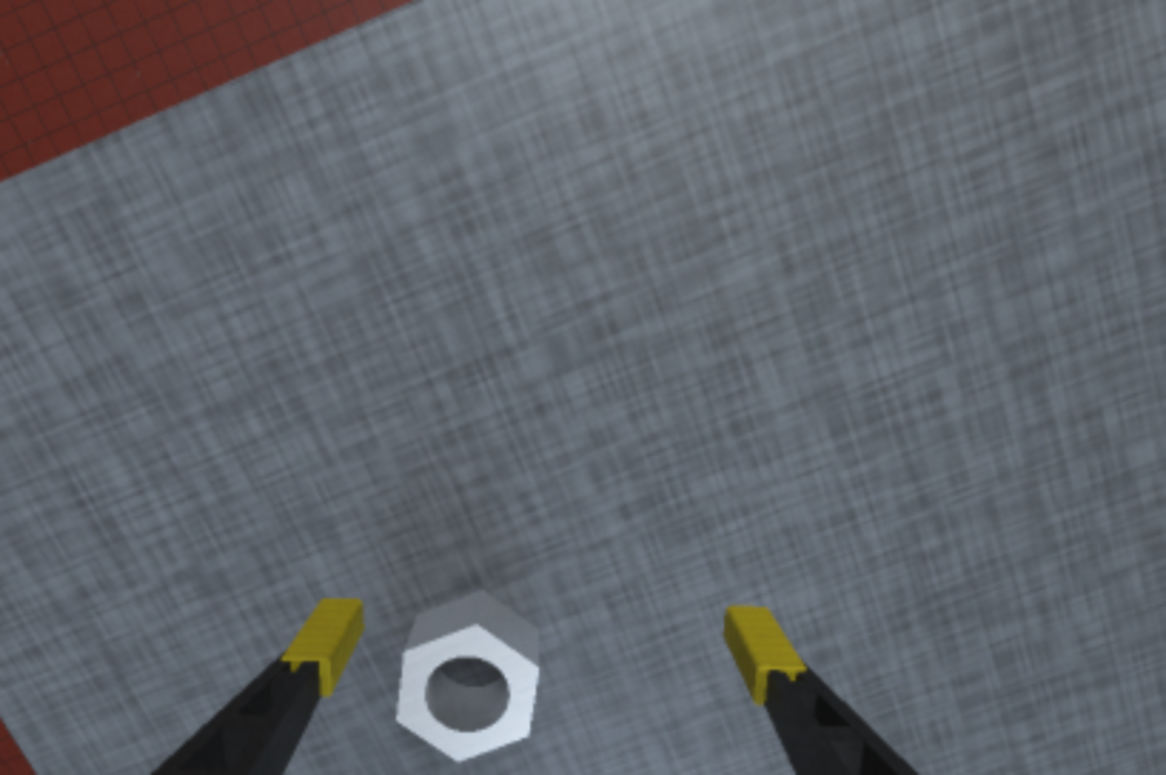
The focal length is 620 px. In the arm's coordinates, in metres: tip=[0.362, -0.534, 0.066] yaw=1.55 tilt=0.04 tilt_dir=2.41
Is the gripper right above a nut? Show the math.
Nut: pixel (457, 705)
Where the gripper would land: (539, 508)
Gap right in the image ≈ -0.025 m
Gap up in the image ≈ -0.061 m
Image right, in the arm's axes = (cos(yaw), sin(yaw)) = (cos(1.55), sin(1.55)) = (0.021, 1.000)
Image up, in the arm's axes = (-sin(yaw), cos(yaw)) = (-1.000, 0.021)
Move = gap right · image right + gap up · image up = -0.025 · (0.021, 1.000) + (-0.061) · (-1.000, 0.021) = (0.060, -0.026) m
Target = tip + move = (0.362, -0.534) + (0.060, -0.026) = (0.422, -0.560) m
Length of the move = √(0.060² + (-0.026)²) = 0.065 m
Lined up (within 0.02 m)? 0.065 ≥ 0.02, so no
